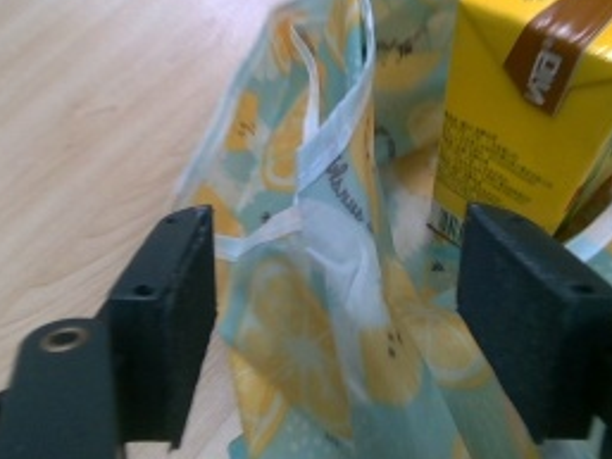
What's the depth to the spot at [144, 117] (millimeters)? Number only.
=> 252
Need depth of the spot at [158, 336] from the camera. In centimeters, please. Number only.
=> 7.0
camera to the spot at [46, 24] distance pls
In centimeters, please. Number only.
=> 29.9
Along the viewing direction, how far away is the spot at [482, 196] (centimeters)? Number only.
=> 15.7
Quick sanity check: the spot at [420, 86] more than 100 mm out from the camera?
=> Yes.
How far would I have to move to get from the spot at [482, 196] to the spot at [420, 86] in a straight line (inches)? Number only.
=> 2.5
